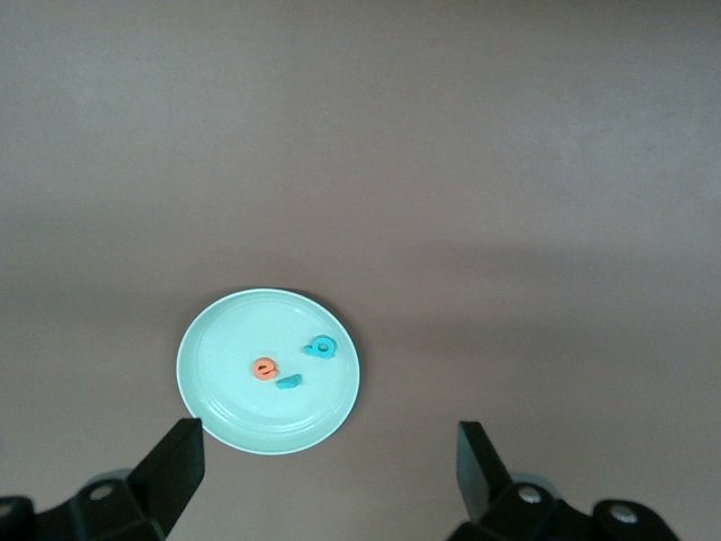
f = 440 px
- I'd like the distance from the camera to the point at (438, 308). (in mm)
= 485
- What's the distance from my viewpoint to the point at (599, 461), in mm?
= 535
- Please report the distance between the lens and the point at (92, 472). (in mm)
= 530
- Is the point at (400, 64) in front of the point at (279, 364), as seen from the camera? Yes or no?
= Yes
